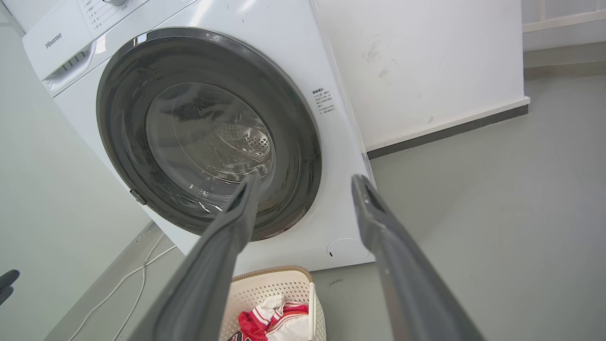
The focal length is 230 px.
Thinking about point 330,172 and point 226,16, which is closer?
point 226,16

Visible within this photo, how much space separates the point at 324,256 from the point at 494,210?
501 mm

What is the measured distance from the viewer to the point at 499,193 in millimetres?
687

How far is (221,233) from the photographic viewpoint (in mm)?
78

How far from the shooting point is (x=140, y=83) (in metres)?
0.434

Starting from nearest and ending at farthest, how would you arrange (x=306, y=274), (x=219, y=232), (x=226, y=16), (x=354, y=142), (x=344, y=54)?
1. (x=219, y=232)
2. (x=226, y=16)
3. (x=354, y=142)
4. (x=306, y=274)
5. (x=344, y=54)

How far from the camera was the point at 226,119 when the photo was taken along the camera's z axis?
1.648 ft

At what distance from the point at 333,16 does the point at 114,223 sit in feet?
4.744

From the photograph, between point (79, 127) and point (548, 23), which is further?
point (548, 23)

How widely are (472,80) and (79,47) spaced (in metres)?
1.202

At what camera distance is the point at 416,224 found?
2.383 ft

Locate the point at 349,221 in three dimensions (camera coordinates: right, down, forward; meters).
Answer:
(0.119, 0.133, 0.571)

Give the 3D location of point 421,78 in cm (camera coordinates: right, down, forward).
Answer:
(47.9, -35.3, 92.2)

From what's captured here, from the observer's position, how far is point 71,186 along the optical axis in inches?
43.01

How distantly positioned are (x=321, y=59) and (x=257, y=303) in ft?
2.090

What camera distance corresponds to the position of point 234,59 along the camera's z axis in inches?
14.59

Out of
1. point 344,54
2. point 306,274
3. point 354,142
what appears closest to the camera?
point 354,142

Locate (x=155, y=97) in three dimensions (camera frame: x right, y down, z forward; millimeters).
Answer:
(-293, -141, 473)

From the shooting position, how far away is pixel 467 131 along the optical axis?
3.254ft

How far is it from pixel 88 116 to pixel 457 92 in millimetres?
1195

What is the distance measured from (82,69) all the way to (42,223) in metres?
0.944

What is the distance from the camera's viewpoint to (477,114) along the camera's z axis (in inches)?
37.59
